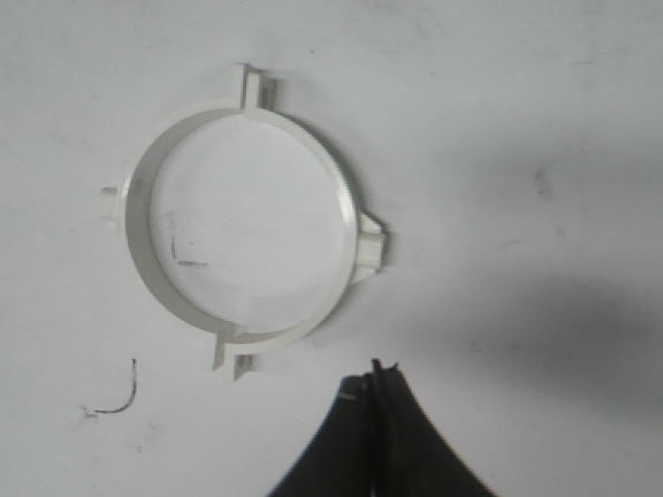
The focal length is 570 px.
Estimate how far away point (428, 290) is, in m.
0.28
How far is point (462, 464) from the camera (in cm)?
8.0
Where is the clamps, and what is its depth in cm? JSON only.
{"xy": [238, 224], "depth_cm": 29.0}
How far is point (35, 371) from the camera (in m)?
0.33
